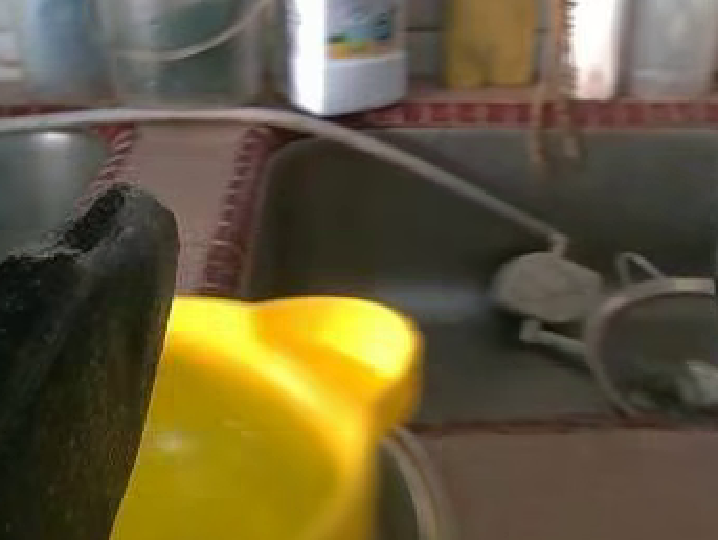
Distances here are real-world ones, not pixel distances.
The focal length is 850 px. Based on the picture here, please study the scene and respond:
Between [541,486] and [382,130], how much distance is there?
1.146 feet

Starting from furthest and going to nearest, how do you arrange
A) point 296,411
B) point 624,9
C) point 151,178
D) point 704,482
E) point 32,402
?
point 624,9 > point 151,178 > point 704,482 > point 296,411 > point 32,402

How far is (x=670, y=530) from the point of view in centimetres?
24.2

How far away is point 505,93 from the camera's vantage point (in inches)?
23.56

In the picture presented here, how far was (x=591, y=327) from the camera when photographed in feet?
1.677

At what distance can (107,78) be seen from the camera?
1.895 ft

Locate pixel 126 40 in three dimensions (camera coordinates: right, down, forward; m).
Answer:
(-0.143, -0.142, 0.513)

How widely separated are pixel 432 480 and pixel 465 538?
2.8 cm

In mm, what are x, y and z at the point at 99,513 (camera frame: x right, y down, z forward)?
(-24, 22, 81)

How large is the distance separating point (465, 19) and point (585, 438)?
386 mm

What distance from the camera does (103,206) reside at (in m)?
0.092

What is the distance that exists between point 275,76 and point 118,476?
488 mm

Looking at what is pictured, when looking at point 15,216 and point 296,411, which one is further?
point 15,216

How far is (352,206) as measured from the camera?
0.580 m

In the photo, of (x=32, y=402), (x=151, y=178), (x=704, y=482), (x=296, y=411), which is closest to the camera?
(x=32, y=402)

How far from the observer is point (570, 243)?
0.606m

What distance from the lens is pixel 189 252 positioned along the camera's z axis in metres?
0.389

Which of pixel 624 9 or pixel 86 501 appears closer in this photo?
pixel 86 501

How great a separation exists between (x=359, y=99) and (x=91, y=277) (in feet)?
1.611

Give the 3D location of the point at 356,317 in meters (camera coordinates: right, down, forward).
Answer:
(0.000, 0.012, 0.221)

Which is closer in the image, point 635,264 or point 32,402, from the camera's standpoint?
point 32,402

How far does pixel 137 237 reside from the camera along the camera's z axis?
0.088m

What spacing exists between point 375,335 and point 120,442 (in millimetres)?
131
